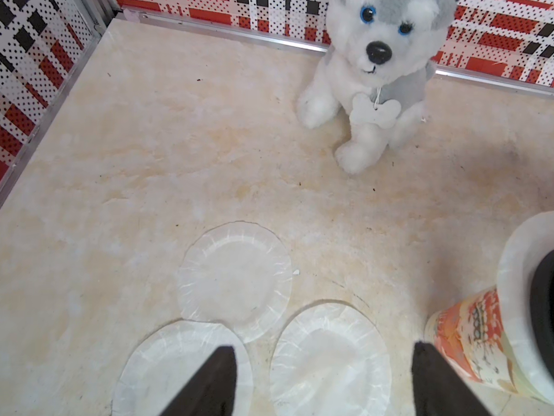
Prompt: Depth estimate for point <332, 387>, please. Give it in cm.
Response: 30.5 centimeters

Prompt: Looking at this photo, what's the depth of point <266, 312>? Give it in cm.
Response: 33.2 centimeters

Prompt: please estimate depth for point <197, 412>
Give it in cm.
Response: 7.5 centimeters

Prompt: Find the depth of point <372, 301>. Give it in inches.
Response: 13.1 inches

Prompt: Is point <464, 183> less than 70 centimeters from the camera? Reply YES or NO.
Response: YES

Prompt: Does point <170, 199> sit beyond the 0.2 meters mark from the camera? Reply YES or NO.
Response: YES

